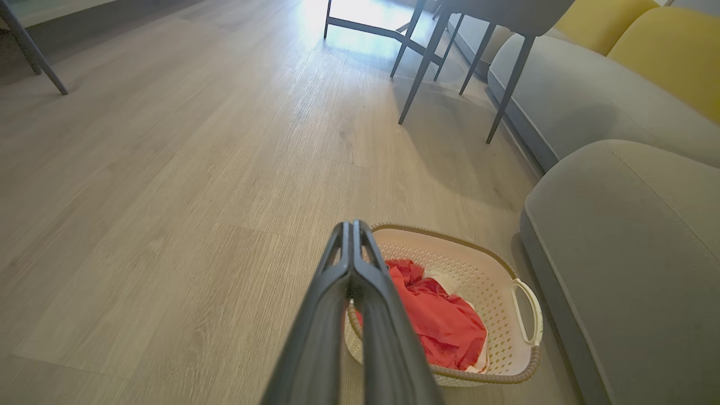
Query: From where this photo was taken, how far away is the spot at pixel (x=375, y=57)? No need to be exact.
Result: 63 inches.
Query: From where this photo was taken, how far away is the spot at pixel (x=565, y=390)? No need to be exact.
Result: 20 inches.
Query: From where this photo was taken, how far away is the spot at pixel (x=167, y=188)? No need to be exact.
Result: 26 inches.
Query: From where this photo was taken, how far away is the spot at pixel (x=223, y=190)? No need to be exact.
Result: 27 inches.
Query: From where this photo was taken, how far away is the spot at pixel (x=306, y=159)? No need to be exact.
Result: 33 inches.
